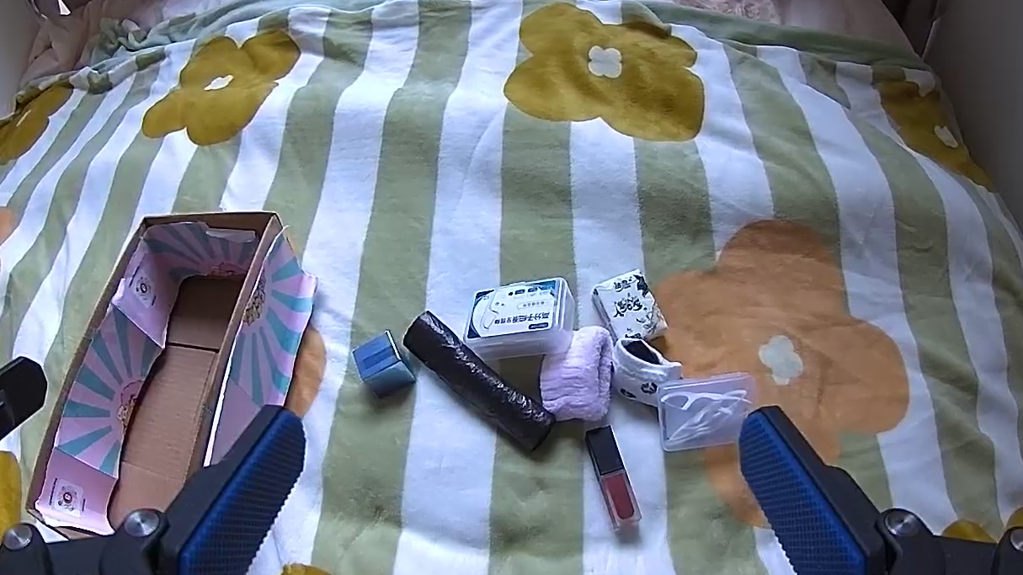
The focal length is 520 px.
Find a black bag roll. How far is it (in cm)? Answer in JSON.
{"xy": [432, 342], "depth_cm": 39.7}
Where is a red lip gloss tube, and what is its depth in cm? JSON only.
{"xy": [619, 497], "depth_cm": 32.7}
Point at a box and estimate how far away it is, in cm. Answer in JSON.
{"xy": [203, 311], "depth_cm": 43.5}
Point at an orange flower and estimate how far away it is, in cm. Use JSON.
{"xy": [769, 315], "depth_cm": 40.9}
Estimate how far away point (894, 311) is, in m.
0.377
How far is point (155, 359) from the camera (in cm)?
40.5
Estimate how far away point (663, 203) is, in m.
0.473
